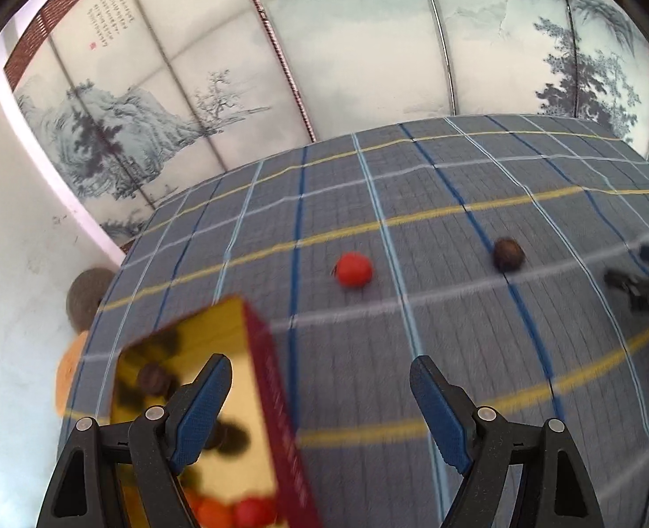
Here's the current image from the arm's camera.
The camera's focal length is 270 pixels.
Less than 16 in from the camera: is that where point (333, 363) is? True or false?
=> true
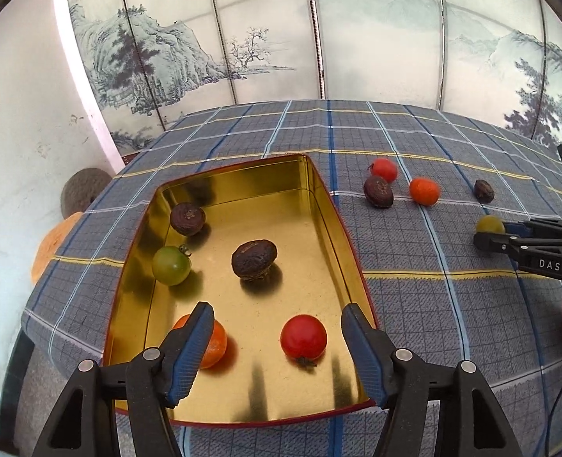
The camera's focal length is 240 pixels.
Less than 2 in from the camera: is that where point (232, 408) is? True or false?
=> false
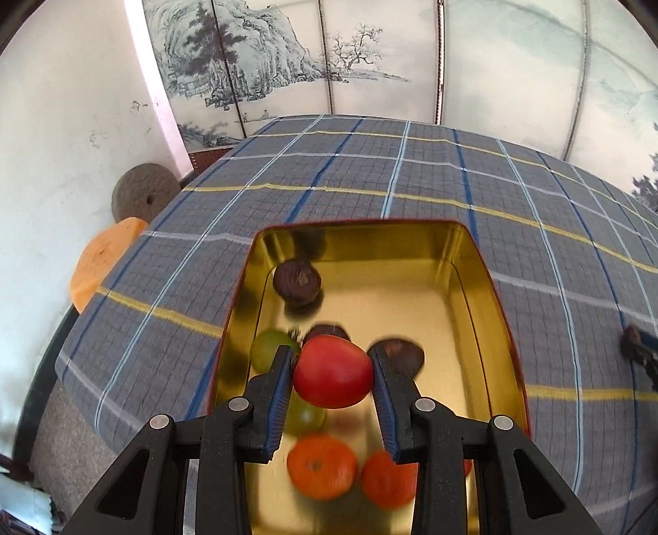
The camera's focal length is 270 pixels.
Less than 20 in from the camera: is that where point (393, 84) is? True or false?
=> false
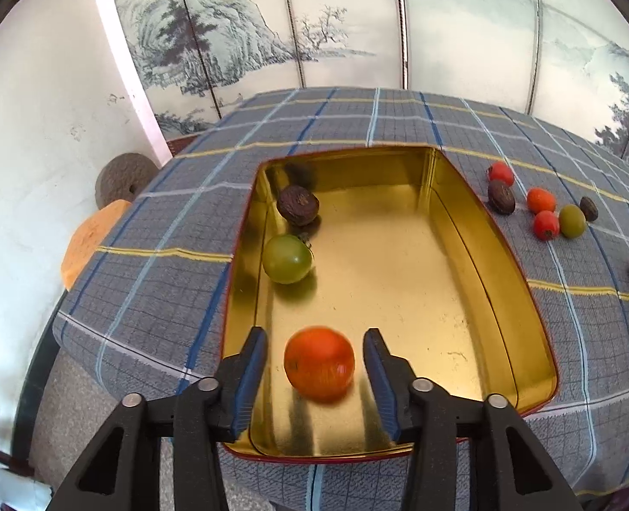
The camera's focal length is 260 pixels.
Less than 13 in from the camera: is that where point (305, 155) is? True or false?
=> true
